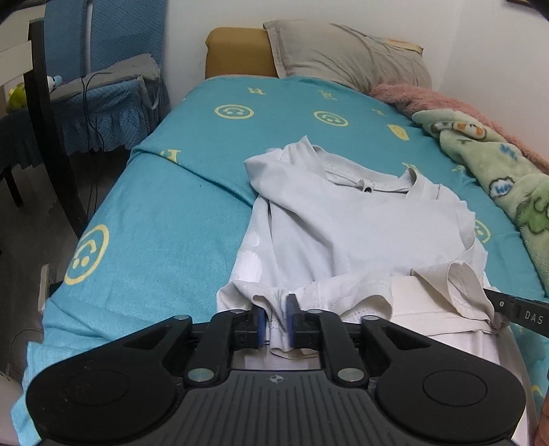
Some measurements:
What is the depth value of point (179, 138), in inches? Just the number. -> 14
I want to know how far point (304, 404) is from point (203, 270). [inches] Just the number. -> 6
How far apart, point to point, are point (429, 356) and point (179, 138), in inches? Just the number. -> 16
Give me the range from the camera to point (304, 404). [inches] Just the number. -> 2
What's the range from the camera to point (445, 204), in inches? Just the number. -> 11
